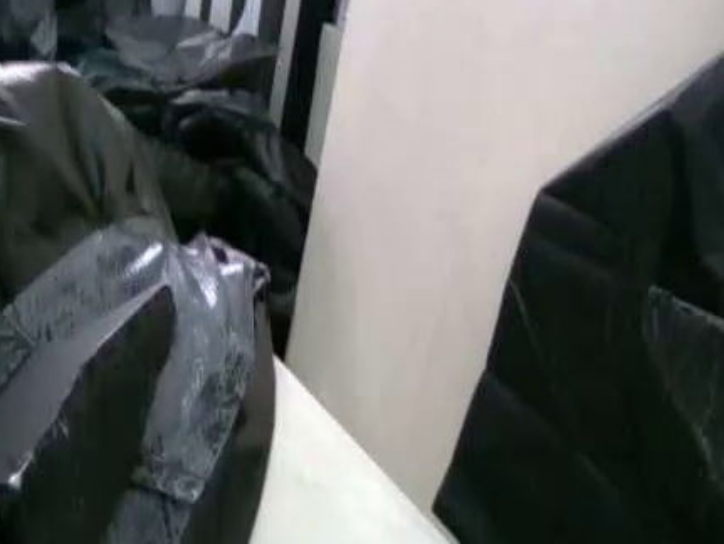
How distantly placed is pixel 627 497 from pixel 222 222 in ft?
2.158

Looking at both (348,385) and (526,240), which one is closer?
(526,240)

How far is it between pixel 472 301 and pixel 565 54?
18.1 cm

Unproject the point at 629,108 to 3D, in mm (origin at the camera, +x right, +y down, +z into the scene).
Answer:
(195, -89, 404)

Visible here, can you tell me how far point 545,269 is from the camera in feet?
1.426

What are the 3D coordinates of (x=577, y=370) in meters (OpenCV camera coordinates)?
(0.158, 0.054, 0.403)

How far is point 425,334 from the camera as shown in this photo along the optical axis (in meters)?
0.582

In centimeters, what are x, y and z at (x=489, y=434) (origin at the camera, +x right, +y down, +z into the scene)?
(10.8, 10.3, 46.2)

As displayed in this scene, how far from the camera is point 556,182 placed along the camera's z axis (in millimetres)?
436

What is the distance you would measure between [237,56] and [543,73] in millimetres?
597

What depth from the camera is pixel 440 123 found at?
1.932 feet

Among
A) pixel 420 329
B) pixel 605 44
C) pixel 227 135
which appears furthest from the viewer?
pixel 227 135

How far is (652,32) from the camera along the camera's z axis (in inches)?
15.47

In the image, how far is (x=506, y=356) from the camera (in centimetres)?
45.8

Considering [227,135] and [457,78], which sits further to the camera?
[227,135]

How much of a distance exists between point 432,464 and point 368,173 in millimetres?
293

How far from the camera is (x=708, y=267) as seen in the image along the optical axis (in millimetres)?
334

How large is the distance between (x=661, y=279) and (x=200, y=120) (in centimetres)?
68.9

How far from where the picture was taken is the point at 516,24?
1.663ft

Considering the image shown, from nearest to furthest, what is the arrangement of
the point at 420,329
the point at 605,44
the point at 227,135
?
the point at 605,44, the point at 420,329, the point at 227,135

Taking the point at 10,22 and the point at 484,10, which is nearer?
the point at 484,10

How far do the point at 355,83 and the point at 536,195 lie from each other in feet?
1.227

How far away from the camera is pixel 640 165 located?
14.81 inches
